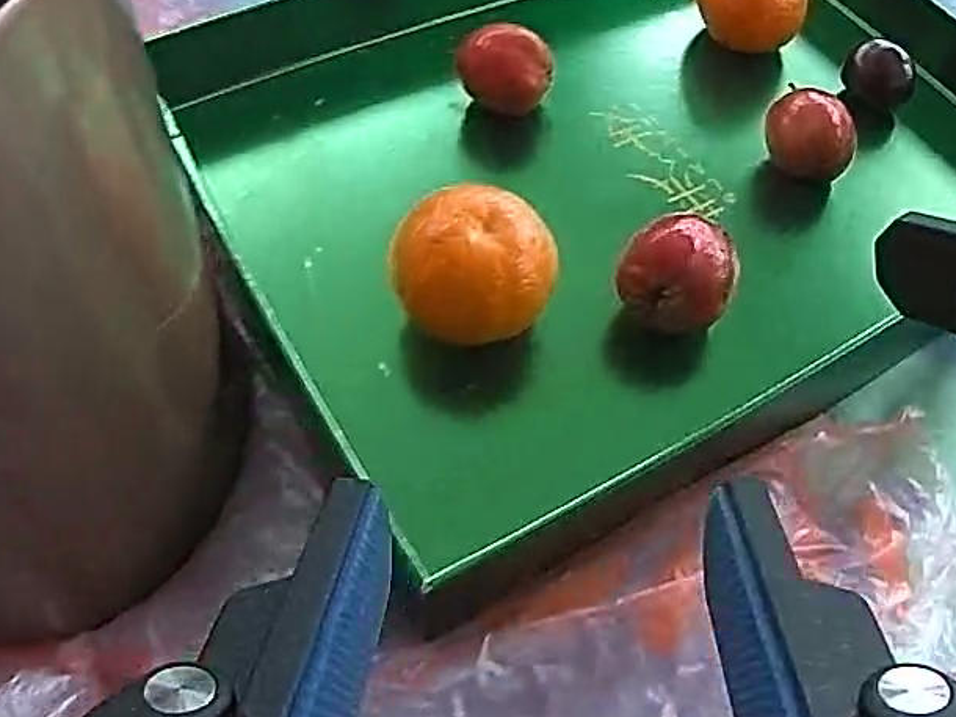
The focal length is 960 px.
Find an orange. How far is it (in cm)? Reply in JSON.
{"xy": [475, 258], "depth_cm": 25.3}
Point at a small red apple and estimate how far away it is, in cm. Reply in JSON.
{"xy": [676, 272], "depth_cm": 26.8}
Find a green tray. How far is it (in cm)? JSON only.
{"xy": [318, 110], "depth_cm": 33.8}
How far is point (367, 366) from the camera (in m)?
0.270
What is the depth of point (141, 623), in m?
0.210
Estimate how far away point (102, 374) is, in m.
0.179
